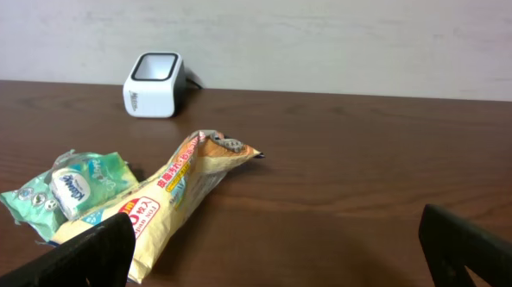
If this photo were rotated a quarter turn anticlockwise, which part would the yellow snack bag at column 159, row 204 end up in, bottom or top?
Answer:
bottom
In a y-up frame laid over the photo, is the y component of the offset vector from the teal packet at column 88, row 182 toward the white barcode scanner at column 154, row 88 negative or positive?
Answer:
positive
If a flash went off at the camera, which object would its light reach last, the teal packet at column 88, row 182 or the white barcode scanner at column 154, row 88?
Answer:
the white barcode scanner
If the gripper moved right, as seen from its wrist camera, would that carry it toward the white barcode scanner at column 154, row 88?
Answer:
no
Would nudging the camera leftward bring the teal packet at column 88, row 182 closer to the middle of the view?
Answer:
yes
